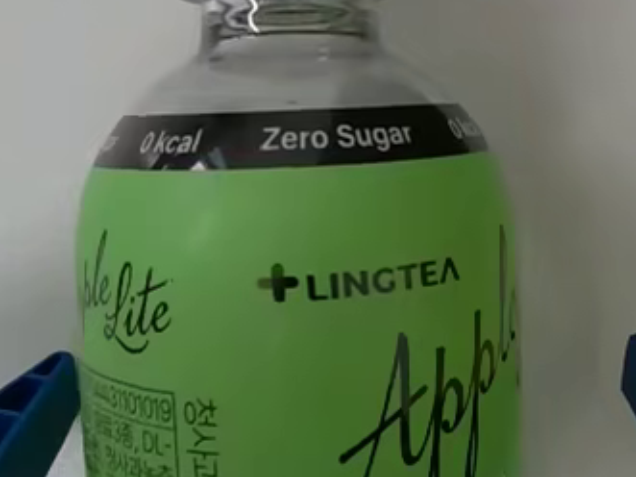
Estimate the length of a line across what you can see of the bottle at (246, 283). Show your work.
Actual size: about 5.6 cm
Edge pixels: (79, 285), (514, 281)
Apparent size = sqrt((514 - 79)^2 + (285 - 281)^2) = 435 px
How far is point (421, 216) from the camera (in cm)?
8.8
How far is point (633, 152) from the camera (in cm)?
15.2
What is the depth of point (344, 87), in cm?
9.3
